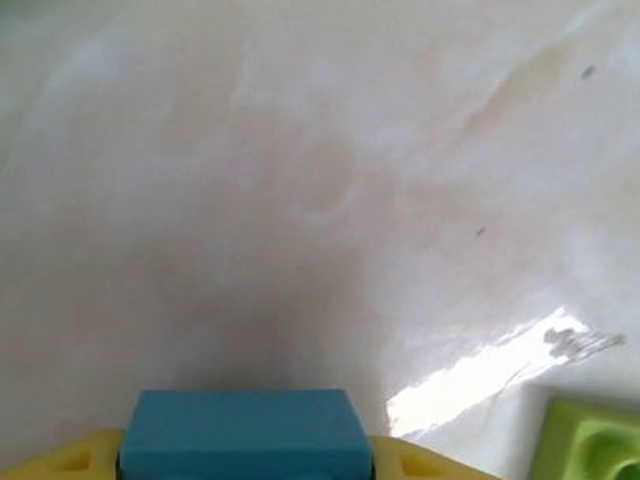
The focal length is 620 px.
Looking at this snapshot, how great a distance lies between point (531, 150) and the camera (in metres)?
0.110

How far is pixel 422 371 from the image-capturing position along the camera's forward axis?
0.111 m

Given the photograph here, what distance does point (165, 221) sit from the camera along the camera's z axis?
10.0cm

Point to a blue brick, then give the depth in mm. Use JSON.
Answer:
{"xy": [245, 468], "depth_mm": 76}

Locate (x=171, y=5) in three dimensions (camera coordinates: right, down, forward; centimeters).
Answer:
(-2.3, -3.7, 9.6)

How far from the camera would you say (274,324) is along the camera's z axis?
0.105m

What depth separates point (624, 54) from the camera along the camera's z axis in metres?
0.110

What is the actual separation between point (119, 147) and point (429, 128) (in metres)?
0.051

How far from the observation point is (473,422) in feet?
0.374

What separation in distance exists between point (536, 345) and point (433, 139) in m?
0.041

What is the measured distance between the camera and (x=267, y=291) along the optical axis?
0.343 feet

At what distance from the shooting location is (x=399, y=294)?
0.356ft

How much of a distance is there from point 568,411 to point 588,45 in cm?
6.2

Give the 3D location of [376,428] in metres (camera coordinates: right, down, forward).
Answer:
(0.010, 0.033, 0.111)

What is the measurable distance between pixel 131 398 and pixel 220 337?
18 mm
